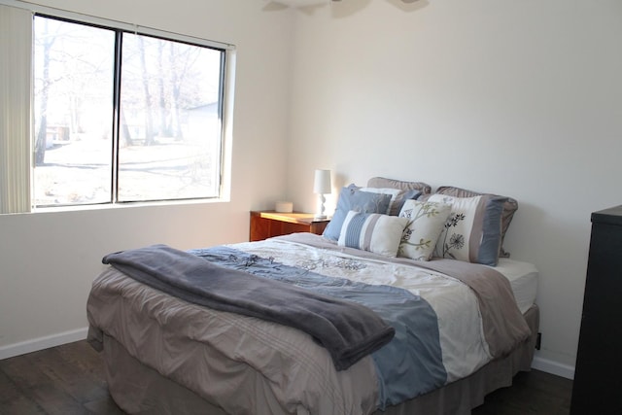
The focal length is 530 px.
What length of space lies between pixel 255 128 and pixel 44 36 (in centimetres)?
175

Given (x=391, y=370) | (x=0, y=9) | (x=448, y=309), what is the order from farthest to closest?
1. (x=0, y=9)
2. (x=448, y=309)
3. (x=391, y=370)

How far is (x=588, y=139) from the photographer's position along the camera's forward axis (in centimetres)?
312

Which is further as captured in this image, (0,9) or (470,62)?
(470,62)

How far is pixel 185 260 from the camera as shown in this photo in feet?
8.62

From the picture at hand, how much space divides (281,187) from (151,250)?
2.12m

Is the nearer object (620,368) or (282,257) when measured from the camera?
(620,368)

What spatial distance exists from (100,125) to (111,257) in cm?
127

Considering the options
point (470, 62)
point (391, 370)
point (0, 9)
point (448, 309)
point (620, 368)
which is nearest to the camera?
point (620, 368)

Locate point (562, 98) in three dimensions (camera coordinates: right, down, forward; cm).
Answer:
(152, -66, 321)

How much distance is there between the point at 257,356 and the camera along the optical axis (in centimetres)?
186

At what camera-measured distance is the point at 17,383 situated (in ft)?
9.53

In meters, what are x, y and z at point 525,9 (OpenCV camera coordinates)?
(1.34, -1.24, 3.30)

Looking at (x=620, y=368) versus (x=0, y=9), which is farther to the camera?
(x=0, y=9)

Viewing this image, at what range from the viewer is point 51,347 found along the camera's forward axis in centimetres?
342

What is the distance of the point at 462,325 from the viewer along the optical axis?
245 centimetres

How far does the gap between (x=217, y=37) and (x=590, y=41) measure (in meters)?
2.62

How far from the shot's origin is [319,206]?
4.48m

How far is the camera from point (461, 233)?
3.22m

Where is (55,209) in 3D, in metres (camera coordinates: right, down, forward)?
(-1.66, 0.01, 3.45)

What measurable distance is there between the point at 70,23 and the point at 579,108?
10.5 feet

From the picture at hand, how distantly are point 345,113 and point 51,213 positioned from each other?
7.56 ft

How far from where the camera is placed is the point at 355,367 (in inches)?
73.7
